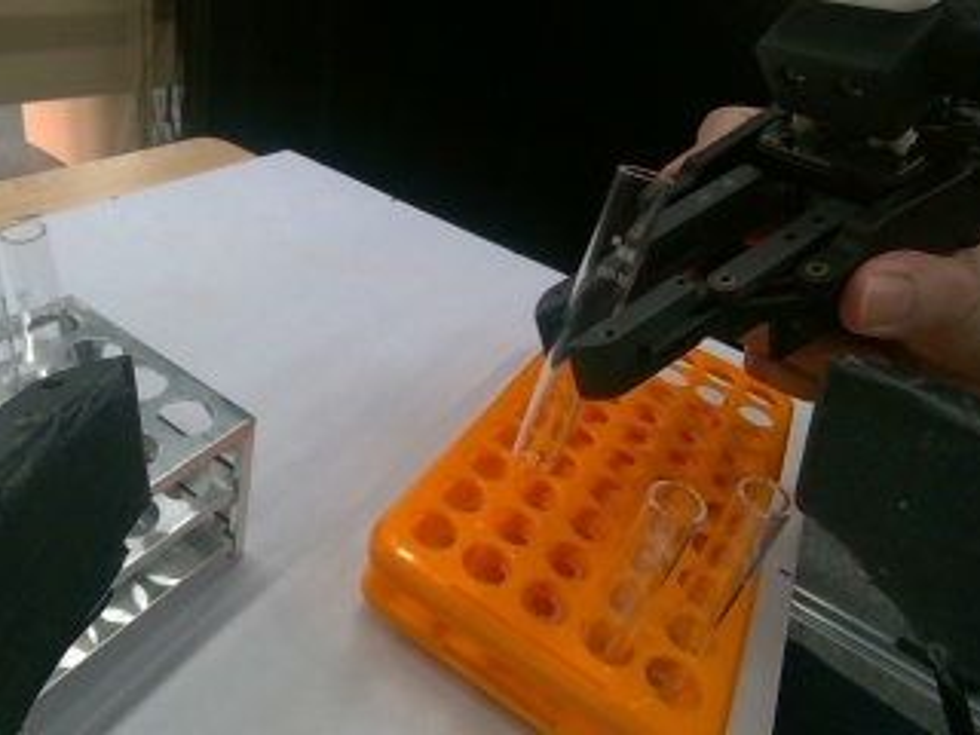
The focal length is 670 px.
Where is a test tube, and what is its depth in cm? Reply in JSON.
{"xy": [675, 509], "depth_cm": 18.0}
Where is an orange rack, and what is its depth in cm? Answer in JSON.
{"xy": [494, 543], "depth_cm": 23.8}
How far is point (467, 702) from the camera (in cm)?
23.9
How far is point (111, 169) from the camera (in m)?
0.576
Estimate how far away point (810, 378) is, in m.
0.222
